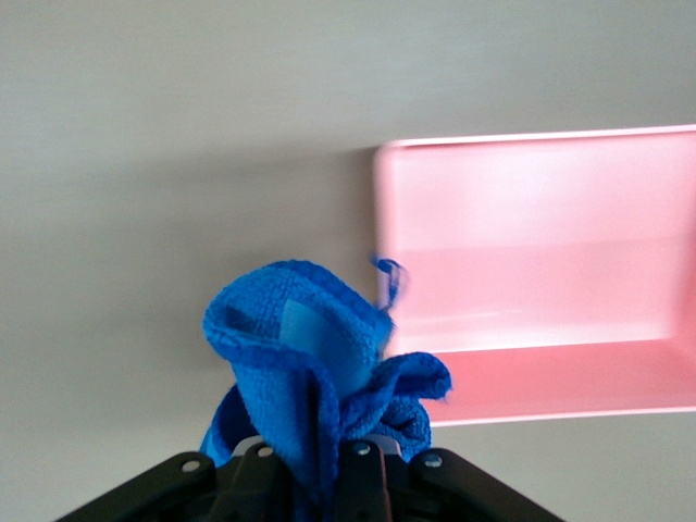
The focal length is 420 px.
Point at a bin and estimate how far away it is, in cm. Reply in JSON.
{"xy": [522, 326], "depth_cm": 43.5}
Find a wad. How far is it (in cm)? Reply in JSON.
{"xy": [315, 364], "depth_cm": 11.6}
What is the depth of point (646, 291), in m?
0.426
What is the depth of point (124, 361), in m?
0.443
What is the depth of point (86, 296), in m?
0.416
